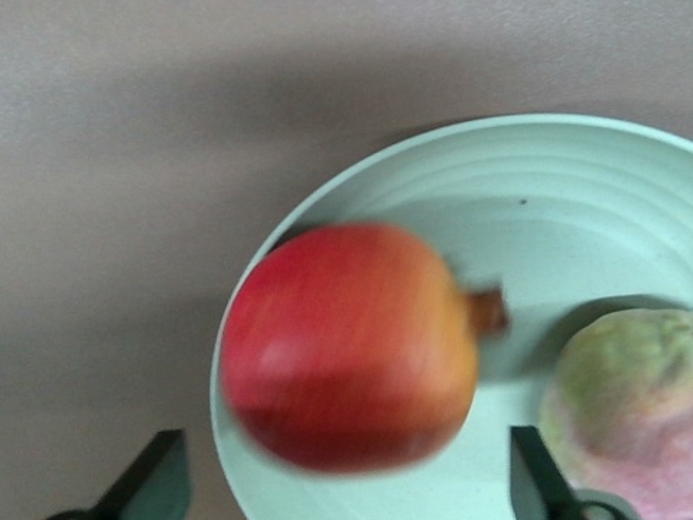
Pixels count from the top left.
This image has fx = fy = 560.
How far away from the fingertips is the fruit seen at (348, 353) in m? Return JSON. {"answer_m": 0.027}
